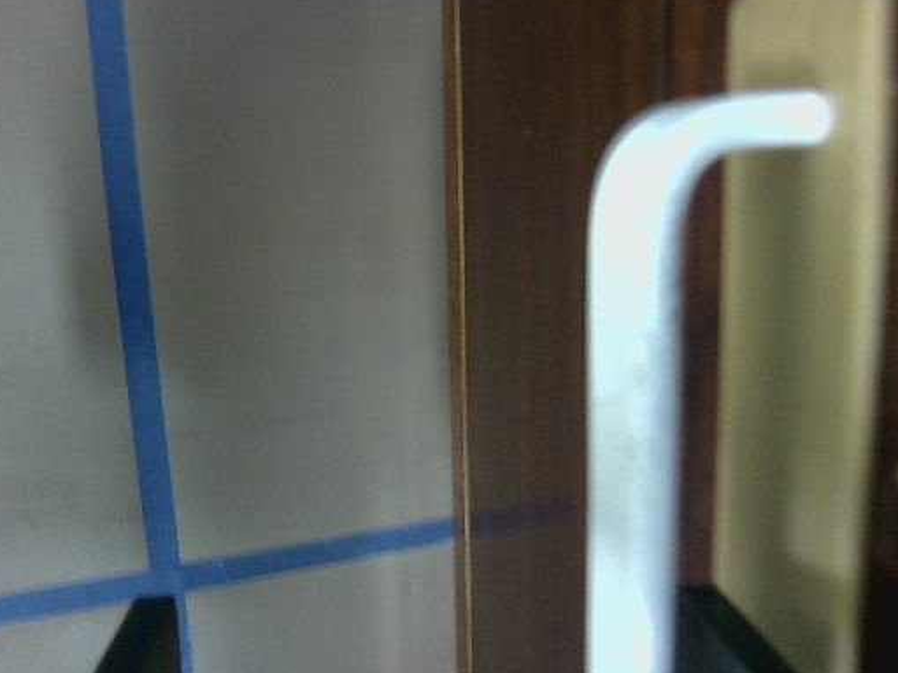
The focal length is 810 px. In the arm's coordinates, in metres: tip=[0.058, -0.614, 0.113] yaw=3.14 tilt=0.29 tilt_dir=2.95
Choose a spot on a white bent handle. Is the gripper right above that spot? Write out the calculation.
White bent handle: pixel (630, 419)
Spot straight below the gripper: (297, 435)
Offset right in the picture ≈ 0.021 m
Offset up in the picture ≈ 0.047 m
Picture right, in the arm's axes = (cos(yaw), sin(yaw)) = (cos(3.14), sin(3.14)) = (-1.000, 0.002)
Picture up, in the arm's axes = (-sin(yaw), cos(yaw)) = (-0.002, -1.000)
Move = offset right · picture right + offset up · picture up = 0.021 · (-1.000, 0.002) + 0.047 · (-0.002, -1.000) = (-0.021, -0.047) m
Goal = tip + move = (0.058, -0.614) + (-0.021, -0.047) = (0.037, -0.661) m
Length of the move = √((-0.021)² + (-0.047)²) = 0.051 m
Lined up (within 0.02 m)? 0.051 ≥ 0.02, so no
